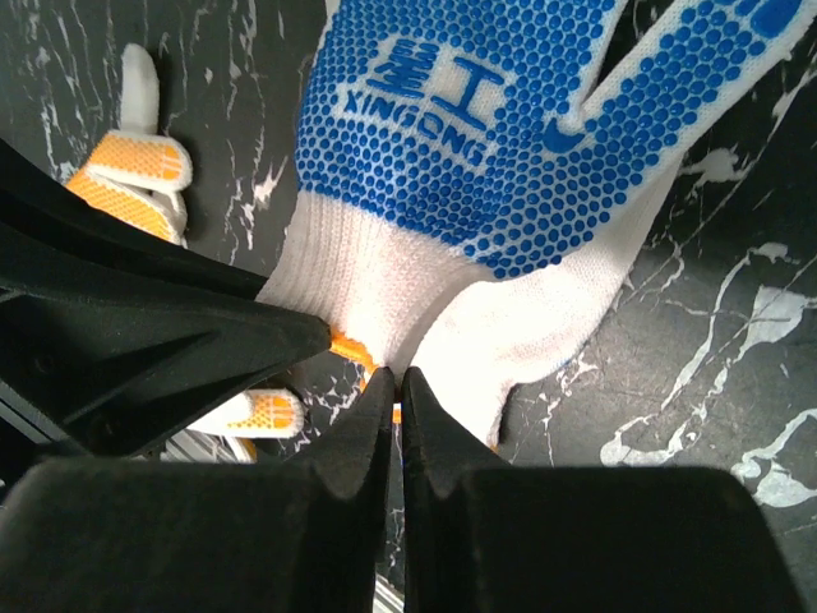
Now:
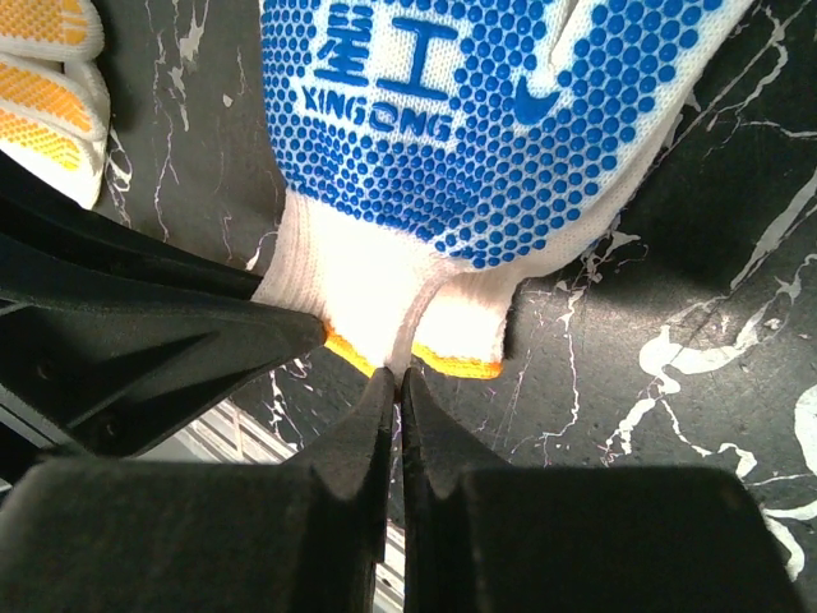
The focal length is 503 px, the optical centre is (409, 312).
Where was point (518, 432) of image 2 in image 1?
hidden
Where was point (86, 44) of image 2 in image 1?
[178, 179]
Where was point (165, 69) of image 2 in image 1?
[239, 203]
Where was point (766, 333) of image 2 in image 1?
[688, 443]
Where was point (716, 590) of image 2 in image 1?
on the gripper
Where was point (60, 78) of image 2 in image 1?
[149, 200]
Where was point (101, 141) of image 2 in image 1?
hidden
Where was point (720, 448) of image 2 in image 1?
hidden
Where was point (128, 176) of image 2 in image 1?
hidden
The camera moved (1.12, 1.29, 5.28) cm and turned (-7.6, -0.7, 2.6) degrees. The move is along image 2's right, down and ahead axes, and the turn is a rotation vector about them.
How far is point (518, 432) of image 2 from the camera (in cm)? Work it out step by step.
Match in image 1: hidden, so can't triangulate
Depth: about 19.5 cm
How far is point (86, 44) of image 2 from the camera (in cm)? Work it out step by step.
Match in image 1: (178, 179)
Lens distortion: small
With the camera's turn undone = (178, 179) rotated by (7.6, 0.7, -2.6) degrees = (168, 117)
Parallax in x = 168 - 86 = 82 px
Pixels from centre = 168 - 409 = -241 px
Depth = (focal length * move right - pixels from centre * move ahead) / parallax = (503 * 1.12 - (-241) * 5.28) / 82 = (563.36 - (-1272.48)) / 82 = 1835.84 / 82 = 22.4 cm
